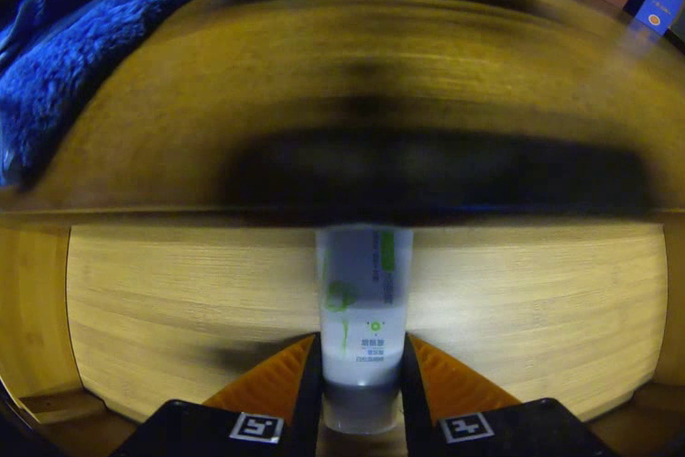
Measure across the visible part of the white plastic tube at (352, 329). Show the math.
Physical size ~ 3.4 cm
Edges: (321, 329), (404, 329)
Apparent size = 404 - 321 = 83 px
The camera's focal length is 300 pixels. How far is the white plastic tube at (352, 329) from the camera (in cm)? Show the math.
Distance from the camera = focal length * physical size / apparent size = 300 * 3.4 / 83 = 12.3 cm
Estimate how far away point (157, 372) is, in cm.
13.3
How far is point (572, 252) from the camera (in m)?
0.146
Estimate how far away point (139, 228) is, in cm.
14.9
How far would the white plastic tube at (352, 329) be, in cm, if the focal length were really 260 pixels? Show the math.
Distance from the camera = focal length * physical size / apparent size = 260 * 3.4 / 83 = 10.7 cm
